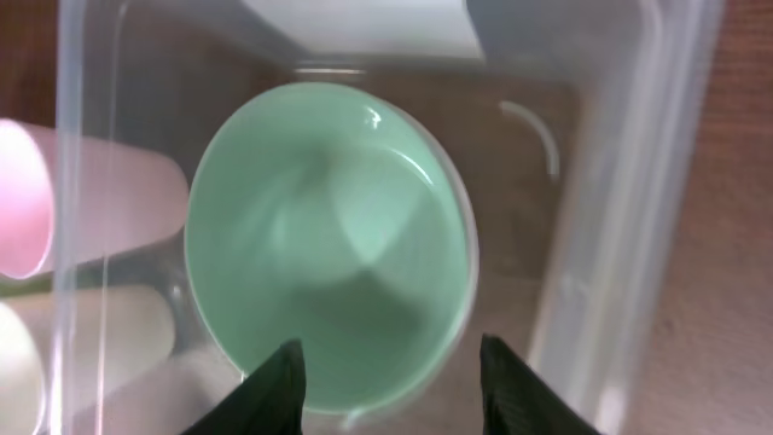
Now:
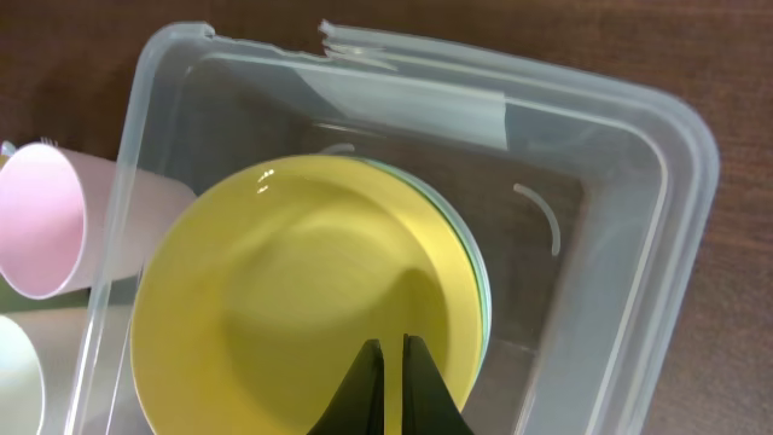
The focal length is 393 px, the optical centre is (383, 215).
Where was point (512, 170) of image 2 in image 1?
[497, 87]
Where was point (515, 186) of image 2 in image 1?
[501, 104]
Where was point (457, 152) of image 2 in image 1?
[435, 78]
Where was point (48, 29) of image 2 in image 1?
[17, 20]
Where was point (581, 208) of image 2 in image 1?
[578, 119]
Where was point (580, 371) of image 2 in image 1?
[592, 299]
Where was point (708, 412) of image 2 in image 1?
[741, 328]
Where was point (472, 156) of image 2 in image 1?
[452, 79]
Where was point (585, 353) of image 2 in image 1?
[596, 279]
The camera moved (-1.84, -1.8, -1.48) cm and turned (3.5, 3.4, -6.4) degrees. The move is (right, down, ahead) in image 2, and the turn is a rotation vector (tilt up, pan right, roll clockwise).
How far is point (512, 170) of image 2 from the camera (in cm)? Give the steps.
Same point in image 1: (497, 87)
Lens distortion: small
Without the rotation = (497, 87) rotated by (-3.5, -3.4, 6.4) degrees = (482, 127)
Shift in y = 127 - 170 = -43 px
Pixels from centre = 127 - 215 = -88 px
Depth = (focal length * move down - pixels from centre * move ahead) / shift = (393 * (-1.8) - (-88) * (-1.48)) / (-43) = (-707.4 - 130.24) / (-43) = -837.64 / (-43) = 19.5 cm
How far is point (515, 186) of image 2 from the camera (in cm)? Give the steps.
Same point in image 1: (501, 104)
Lens distortion: small
Without the rotation = (501, 104) rotated by (-3.5, -3.4, 6.4) degrees = (484, 143)
Shift in y = 143 - 186 = -43 px
Pixels from centre = 143 - 215 = -72 px
Depth = (focal length * move down - pixels from centre * move ahead) / shift = (393 * (-1.8) - (-72) * (-1.48)) / (-43) = (-707.4 - 106.56) / (-43) = -813.96 / (-43) = 18.9 cm
